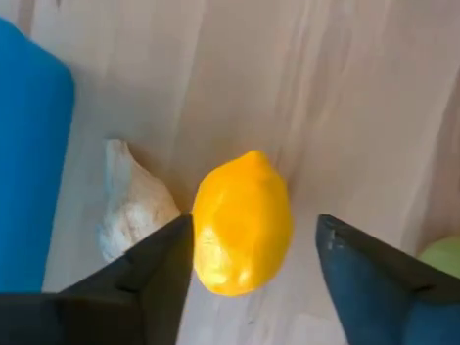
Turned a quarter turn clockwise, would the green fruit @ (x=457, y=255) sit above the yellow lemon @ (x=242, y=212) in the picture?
No
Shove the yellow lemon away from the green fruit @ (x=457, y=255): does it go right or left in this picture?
Left
